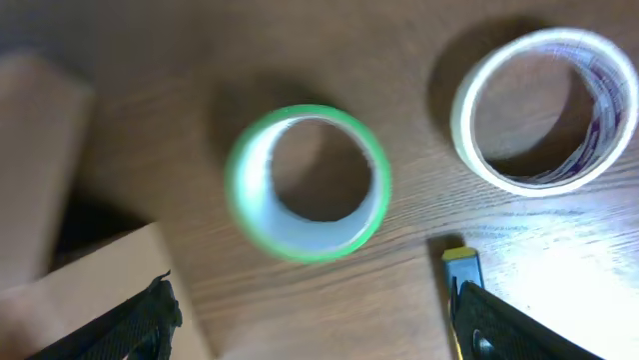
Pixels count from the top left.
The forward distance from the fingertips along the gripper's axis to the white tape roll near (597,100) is 0.127 meters.
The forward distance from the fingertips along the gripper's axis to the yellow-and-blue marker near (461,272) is 0.102 meters.
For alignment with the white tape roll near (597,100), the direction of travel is right.
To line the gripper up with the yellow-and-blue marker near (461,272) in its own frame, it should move 0.098 meters to the right and 0.078 meters down.
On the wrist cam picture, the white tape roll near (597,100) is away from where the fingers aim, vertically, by 0.033 meters up.
